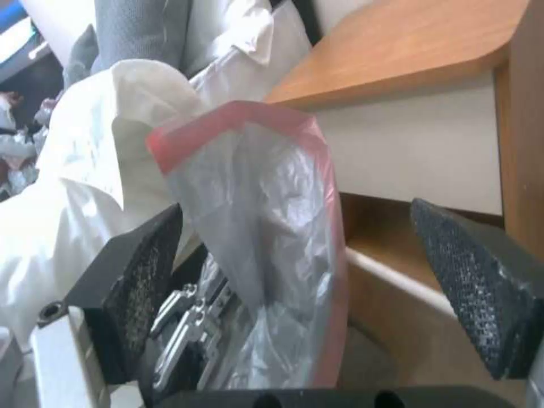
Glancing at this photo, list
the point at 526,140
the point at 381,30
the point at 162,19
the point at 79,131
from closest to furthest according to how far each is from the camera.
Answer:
the point at 526,140 < the point at 79,131 < the point at 381,30 < the point at 162,19

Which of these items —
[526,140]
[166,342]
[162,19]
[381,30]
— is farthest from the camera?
[162,19]

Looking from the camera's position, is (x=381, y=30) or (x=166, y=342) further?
(x=381, y=30)

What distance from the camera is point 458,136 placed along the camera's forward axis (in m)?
0.32

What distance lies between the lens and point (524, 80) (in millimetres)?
293

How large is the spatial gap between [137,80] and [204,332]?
0.974 feet

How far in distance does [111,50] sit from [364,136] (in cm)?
53.2

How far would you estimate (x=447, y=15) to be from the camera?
14.34 inches

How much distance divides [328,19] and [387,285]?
0.55 m

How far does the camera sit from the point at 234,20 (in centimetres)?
64.2

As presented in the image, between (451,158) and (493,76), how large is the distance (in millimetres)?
92

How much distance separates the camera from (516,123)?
29.0 centimetres

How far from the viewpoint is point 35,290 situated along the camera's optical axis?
0.39 metres

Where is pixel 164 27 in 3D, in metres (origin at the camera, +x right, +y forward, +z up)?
(-0.231, 0.592, 0.285)

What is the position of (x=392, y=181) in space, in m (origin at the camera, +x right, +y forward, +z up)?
(0.192, 0.432, 0.026)

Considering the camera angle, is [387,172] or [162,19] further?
[162,19]

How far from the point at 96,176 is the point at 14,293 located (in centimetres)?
16.3

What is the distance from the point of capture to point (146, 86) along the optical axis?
15.85 inches

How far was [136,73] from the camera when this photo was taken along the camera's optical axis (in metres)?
0.39

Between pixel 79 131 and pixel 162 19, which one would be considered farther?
pixel 162 19

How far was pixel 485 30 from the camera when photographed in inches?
11.14

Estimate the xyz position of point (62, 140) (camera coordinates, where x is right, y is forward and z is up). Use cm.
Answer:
(-31.2, 40.8, 6.9)

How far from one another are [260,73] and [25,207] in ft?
1.57
